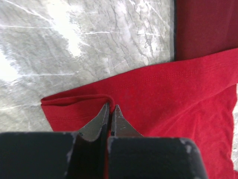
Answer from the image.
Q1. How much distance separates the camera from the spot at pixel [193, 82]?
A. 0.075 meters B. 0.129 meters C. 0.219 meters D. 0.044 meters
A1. C. 0.219 meters

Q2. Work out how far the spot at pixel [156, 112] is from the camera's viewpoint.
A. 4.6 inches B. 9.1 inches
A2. B. 9.1 inches

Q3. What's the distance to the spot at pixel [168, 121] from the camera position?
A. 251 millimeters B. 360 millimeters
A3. A. 251 millimeters

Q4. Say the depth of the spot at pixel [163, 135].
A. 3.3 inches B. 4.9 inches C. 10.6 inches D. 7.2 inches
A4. C. 10.6 inches

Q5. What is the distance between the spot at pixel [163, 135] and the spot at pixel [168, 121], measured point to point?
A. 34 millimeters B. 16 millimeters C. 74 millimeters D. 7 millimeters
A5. A. 34 millimeters

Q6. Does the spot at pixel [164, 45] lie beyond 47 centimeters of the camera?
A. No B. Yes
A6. A. No

